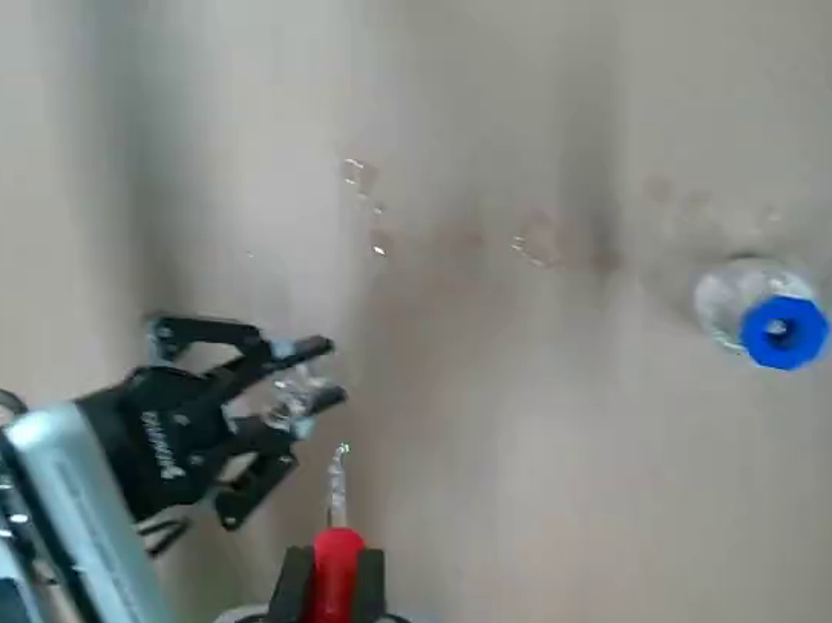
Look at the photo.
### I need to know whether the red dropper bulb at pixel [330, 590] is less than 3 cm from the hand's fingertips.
yes

